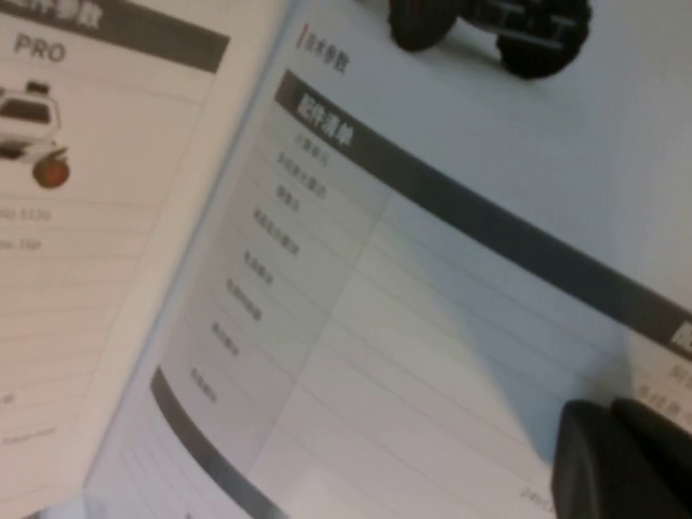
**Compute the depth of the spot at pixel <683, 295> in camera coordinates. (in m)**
approximately 0.11 m

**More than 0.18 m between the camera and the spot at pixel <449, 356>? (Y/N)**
N

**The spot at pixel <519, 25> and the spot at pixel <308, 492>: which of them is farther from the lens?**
the spot at pixel <308, 492>

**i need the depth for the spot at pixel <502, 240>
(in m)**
approximately 0.13 m

